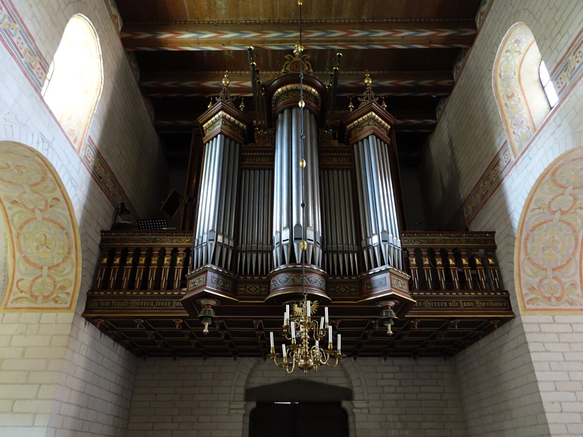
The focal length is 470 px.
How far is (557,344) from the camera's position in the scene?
21.3ft

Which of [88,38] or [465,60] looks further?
[465,60]

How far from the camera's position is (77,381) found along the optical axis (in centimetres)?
670

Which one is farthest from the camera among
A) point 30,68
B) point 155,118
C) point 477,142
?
point 155,118

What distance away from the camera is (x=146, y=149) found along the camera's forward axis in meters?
10.2

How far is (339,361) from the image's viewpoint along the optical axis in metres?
9.31

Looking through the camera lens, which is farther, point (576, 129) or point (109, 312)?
point (109, 312)

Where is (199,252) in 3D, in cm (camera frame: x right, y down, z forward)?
(-129, 48, 661)

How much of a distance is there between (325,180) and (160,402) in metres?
5.21

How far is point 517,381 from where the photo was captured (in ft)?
22.0

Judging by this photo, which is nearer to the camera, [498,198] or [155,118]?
[498,198]

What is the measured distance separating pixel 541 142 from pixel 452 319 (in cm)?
281

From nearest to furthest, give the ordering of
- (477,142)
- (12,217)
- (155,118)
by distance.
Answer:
1. (12,217)
2. (477,142)
3. (155,118)

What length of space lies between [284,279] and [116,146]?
171 inches

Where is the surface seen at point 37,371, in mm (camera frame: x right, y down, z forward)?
(-3412, 2060, 6281)

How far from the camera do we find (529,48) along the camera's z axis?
719 cm

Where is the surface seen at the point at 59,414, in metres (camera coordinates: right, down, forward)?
(-3.10, 2.62, 6.25)

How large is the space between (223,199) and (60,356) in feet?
10.2

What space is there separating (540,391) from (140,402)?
677 centimetres

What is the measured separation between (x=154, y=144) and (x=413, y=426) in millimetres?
8046

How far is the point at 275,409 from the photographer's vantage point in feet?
29.5

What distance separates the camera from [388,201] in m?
7.18

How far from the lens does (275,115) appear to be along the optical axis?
27.1 ft
